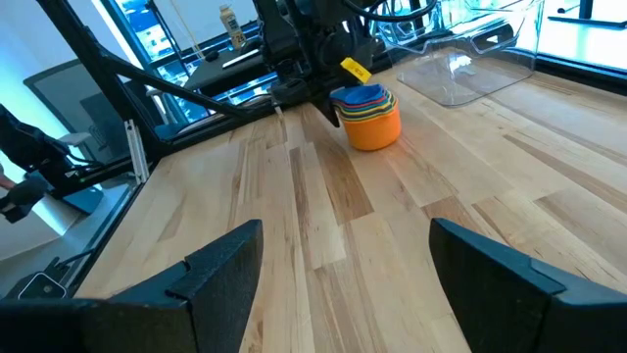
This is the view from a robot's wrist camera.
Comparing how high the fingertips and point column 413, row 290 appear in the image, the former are higher.
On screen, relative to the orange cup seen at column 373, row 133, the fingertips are lower.
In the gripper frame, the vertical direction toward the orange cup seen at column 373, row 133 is down.
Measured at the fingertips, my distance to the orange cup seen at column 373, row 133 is 0.344 m.
